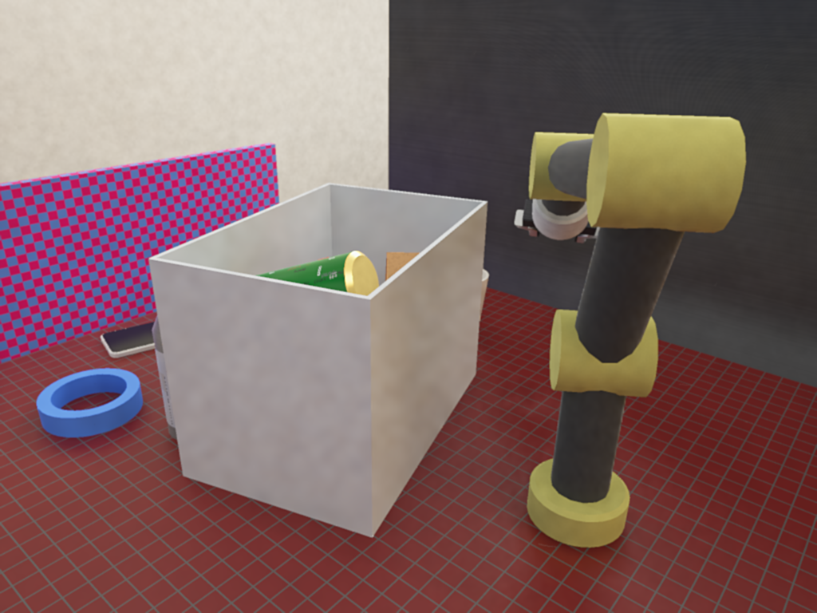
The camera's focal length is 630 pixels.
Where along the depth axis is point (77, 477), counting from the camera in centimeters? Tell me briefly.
Relative to the camera, point (77, 477) sits at a depth of 60.1 cm.
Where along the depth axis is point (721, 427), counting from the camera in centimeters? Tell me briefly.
Relative to the camera, point (721, 427) sits at a depth of 69.4 cm.
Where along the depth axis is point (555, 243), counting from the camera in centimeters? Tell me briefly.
Relative to the camera, point (555, 243) sits at a depth of 108.2 cm.
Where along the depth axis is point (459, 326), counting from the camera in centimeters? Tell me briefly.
Relative to the camera, point (459, 326) sits at a depth of 68.0 cm.
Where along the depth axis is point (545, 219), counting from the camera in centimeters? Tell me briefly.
Relative to the camera, point (545, 219) sits at a depth of 69.7 cm.
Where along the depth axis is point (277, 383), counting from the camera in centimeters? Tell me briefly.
Relative to the camera, point (277, 383) sits at a depth of 51.3 cm.
